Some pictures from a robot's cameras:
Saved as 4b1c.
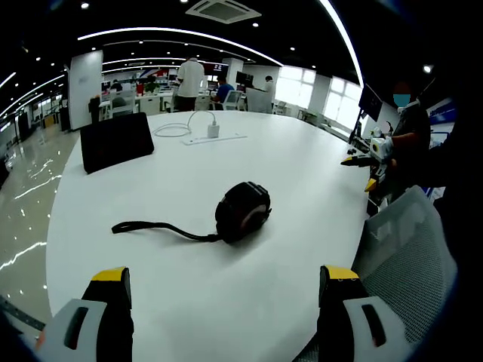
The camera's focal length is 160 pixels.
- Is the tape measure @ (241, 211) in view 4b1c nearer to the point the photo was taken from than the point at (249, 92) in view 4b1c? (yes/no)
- Yes.
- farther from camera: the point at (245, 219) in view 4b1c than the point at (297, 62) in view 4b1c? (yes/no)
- No.
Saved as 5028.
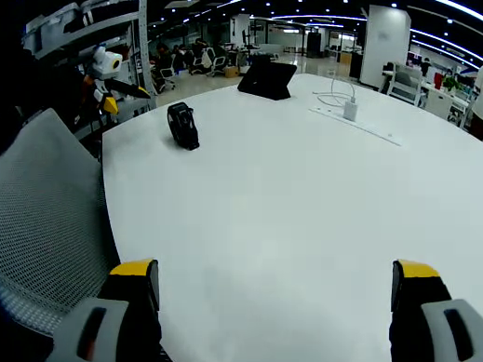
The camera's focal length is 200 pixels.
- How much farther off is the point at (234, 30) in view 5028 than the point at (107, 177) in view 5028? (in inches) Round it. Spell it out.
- One hundred eighty-three inches.
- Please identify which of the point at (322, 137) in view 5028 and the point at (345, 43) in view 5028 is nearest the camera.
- The point at (322, 137) in view 5028.
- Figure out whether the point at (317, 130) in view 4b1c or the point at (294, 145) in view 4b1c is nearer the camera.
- The point at (294, 145) in view 4b1c.
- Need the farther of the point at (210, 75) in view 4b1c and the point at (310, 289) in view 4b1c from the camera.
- The point at (210, 75) in view 4b1c.
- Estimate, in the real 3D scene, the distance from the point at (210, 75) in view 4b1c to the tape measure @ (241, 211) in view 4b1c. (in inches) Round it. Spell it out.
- One hundred seventy-four inches.
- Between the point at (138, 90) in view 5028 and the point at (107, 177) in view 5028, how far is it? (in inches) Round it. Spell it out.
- Ten inches.
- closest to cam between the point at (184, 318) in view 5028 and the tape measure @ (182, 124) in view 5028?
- The point at (184, 318) in view 5028.
